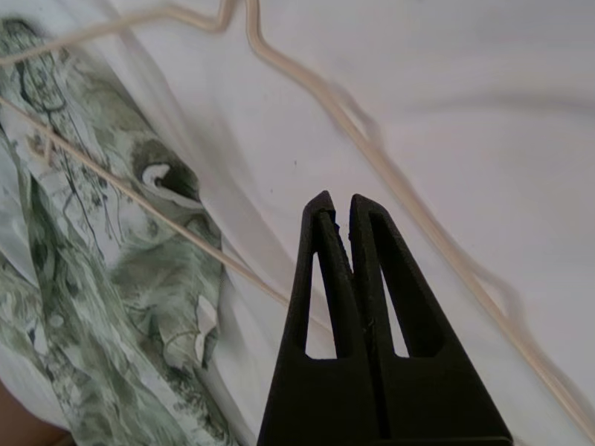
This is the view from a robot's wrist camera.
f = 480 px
The 3D distance between pixel (30, 85) and pixel (574, 368) comes to thirty-one centimetres.
Of pixel (432, 423) and pixel (483, 112), the one with the larger depth is pixel (483, 112).
The picture puts the bed @ (576, 183) at a depth of thirteen centimetres.
Between pixel (574, 368) and pixel (30, 85), the nearer to the camera turns out to be pixel (574, 368).
Between pixel (500, 352) and pixel (74, 415), the lens is nearest to pixel (500, 352).
From the lens, pixel (320, 59) is about sixteen centimetres away.
Taking depth into account, the bed @ (576, 183) and pixel (74, 415) are fifty-nine centimetres apart.
The actual distance between pixel (320, 59) and pixel (500, 352) is close to twelve centimetres.
